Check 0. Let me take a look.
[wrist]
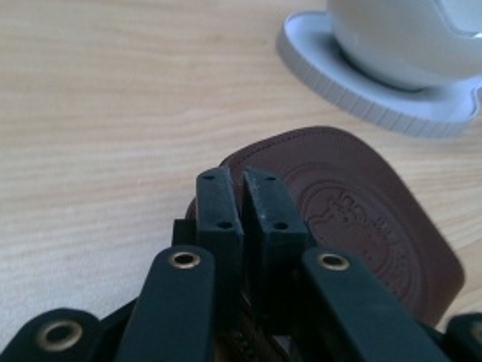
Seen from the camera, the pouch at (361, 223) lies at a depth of 15.6 centimeters.
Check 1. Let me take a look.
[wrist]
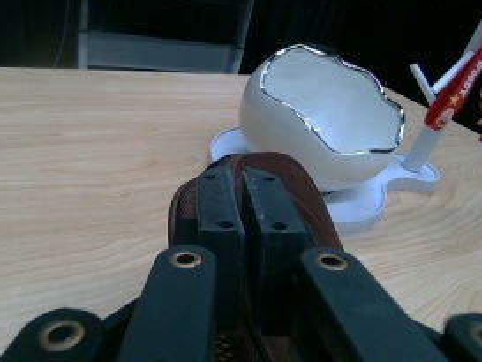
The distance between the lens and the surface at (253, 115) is 30.7 centimeters.
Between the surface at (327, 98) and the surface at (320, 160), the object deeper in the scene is the surface at (327, 98).
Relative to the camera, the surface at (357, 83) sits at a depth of 36.4 centimeters.
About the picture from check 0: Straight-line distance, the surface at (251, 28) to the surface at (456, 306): 25.5 centimeters.
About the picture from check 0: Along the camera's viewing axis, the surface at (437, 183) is 25.2 centimeters out.
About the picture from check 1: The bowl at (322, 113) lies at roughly 37.7 centimeters from the camera.
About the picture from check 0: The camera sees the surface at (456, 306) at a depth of 18.3 centimeters.
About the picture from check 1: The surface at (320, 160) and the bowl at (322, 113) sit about 10.0 centimeters from each other.
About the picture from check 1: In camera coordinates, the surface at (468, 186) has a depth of 47.0 centimeters.
